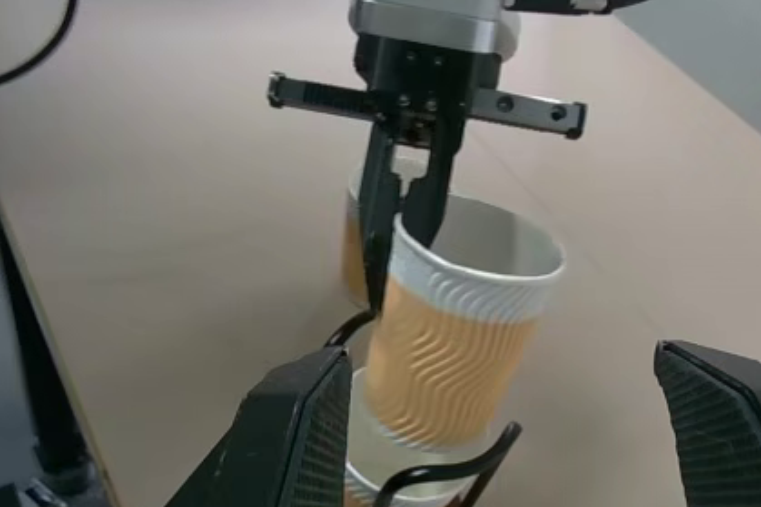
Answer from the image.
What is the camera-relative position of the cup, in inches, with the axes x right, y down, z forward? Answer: [0.5, 0.4, 10.3]
